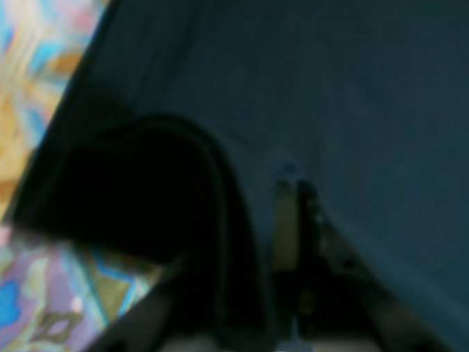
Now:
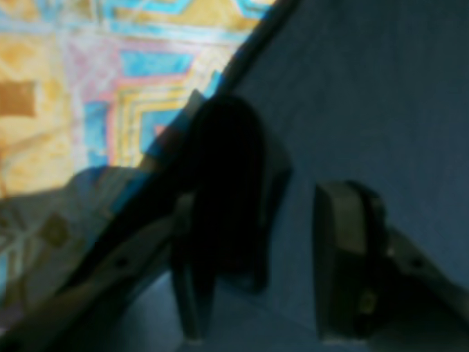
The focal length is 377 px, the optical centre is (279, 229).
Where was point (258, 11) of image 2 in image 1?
out of view
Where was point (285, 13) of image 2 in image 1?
out of view
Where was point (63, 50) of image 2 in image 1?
out of view
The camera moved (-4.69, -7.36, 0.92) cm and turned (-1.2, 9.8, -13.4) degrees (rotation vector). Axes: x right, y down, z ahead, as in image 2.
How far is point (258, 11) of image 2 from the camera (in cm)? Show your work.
Same point in image 1: out of view, so can't triangulate
Estimated depth ≈ 12.0 cm
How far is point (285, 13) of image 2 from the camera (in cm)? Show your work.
Same point in image 1: out of view, so can't triangulate
Estimated depth ≈ 12.7 cm
